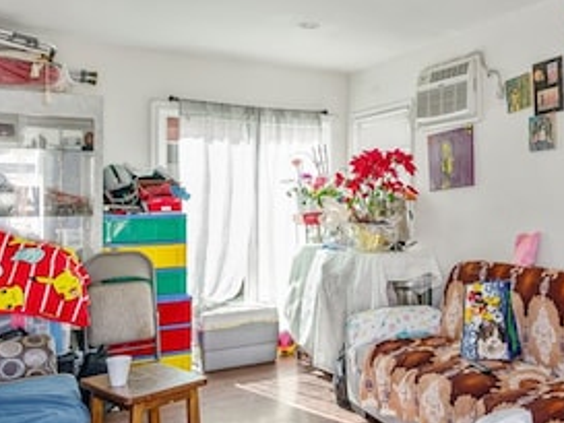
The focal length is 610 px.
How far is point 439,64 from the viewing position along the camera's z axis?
410cm

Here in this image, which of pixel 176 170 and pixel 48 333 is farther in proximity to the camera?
pixel 176 170

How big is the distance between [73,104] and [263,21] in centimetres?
129

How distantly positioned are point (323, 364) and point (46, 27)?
2869 mm

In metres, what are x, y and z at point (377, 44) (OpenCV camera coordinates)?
(0.70, -1.19, 4.33)

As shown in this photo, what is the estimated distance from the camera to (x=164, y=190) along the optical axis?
4.54 metres

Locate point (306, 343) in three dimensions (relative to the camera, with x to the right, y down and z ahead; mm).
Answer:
(215, 985, 4591)

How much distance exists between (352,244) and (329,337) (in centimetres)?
68

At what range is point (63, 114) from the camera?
4.19m

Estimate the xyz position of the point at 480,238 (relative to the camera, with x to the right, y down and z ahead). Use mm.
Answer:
(1282, 174, 3748)

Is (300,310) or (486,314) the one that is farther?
(300,310)

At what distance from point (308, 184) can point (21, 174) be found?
2.03 meters

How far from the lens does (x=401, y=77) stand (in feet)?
15.2

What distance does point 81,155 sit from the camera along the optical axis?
425 centimetres

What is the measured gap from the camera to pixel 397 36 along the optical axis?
4092 mm

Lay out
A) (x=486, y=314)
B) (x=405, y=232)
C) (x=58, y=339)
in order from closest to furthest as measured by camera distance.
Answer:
(x=486, y=314) < (x=58, y=339) < (x=405, y=232)

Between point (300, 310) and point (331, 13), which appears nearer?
point (331, 13)

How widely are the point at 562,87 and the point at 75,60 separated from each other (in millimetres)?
3332

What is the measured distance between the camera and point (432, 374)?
109 inches

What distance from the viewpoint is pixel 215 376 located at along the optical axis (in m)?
4.65

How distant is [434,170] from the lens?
421 cm

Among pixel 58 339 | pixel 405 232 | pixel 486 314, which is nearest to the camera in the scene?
pixel 486 314

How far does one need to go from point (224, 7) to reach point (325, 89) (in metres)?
1.85
